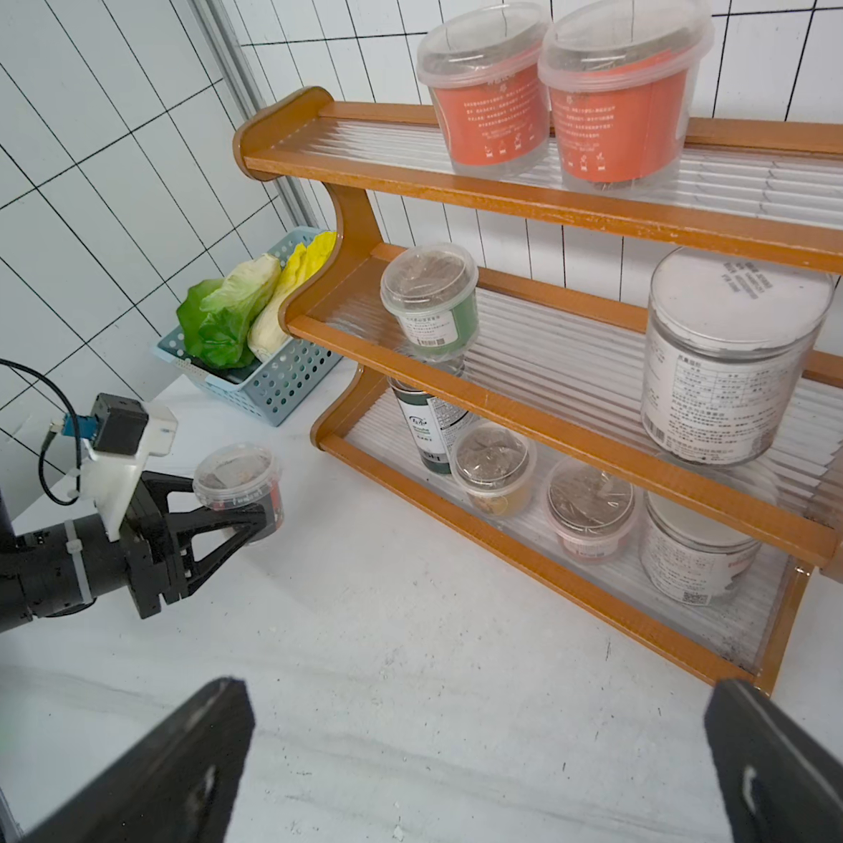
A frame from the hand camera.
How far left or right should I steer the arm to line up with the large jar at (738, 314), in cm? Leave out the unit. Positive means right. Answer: 12.7
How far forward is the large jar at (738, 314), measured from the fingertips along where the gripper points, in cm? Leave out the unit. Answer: 17.4
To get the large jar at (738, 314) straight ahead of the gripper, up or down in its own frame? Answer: up
